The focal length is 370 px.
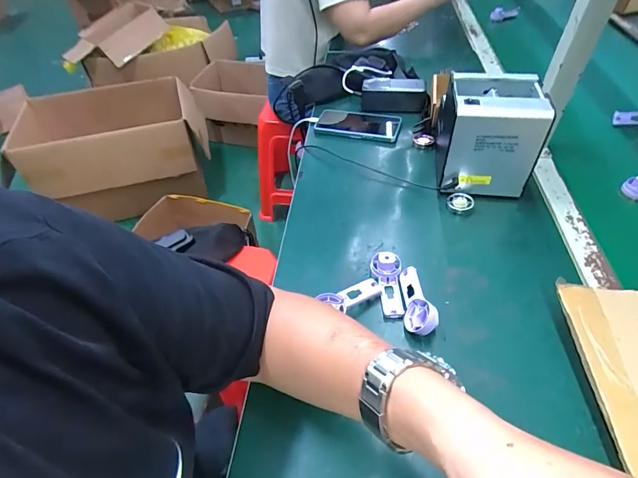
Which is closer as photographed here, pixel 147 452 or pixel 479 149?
pixel 147 452

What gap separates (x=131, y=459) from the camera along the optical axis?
21.9cm

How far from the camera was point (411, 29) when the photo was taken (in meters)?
1.271

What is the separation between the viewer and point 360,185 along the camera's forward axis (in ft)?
2.139

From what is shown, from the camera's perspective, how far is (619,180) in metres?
0.649

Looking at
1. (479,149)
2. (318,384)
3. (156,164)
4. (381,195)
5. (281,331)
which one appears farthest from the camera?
(156,164)

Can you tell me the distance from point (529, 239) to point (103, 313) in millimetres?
543

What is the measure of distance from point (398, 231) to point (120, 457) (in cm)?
45.8

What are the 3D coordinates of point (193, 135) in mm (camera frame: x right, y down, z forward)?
(-464, -383, 1376)

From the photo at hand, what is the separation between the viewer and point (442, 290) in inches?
19.81

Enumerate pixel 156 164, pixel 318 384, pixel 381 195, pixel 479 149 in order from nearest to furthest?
1. pixel 318 384
2. pixel 479 149
3. pixel 381 195
4. pixel 156 164

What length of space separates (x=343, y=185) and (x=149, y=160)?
107.2 cm

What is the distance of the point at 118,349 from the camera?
0.224m

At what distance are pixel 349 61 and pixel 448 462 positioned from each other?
905mm

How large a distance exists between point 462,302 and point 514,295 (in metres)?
0.067

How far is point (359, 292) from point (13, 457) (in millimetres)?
354

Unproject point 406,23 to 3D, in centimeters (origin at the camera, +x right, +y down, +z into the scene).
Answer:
(28.9, -70.8, 123.1)

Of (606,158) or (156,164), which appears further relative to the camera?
(156,164)

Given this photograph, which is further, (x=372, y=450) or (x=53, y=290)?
(x=372, y=450)

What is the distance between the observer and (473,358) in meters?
0.432

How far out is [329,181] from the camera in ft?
2.153

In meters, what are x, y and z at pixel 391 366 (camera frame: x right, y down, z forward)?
(0.046, 0.081, 0.237)

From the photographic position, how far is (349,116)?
0.824 metres
